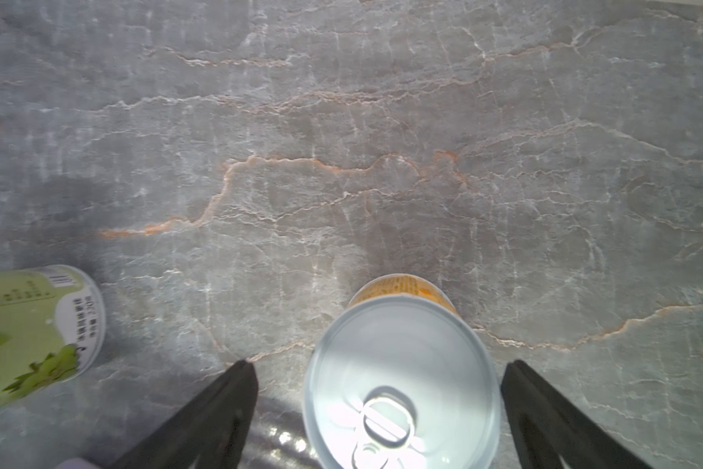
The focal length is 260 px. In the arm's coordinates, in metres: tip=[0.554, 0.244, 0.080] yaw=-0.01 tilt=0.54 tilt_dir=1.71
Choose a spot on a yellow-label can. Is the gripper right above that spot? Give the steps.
Yellow-label can: at (401, 381)
Where the gripper would land: (379, 371)
Error right in the picture ≈ 0.009 m
Error up in the picture ≈ -0.003 m
Picture right, in the arm's axes = (cos(yaw), sin(yaw)) = (cos(-0.01), sin(-0.01)) = (1.000, -0.010)
Picture up, in the arm's axes = (-sin(yaw), cos(yaw)) = (0.010, 1.000)
Move = error right × picture right + error up × picture up = 0.009 × (1.000, -0.010) + (-0.003) × (0.010, 1.000) = (0.009, -0.003) m
Target = tip + move = (0.554, 0.244) + (0.009, -0.003) = (0.563, 0.241) m
Distance to move = √(0.009² + (-0.003)²) = 0.009 m
Lined up (within 0.02 m)? 0.009 < 0.02, so yes
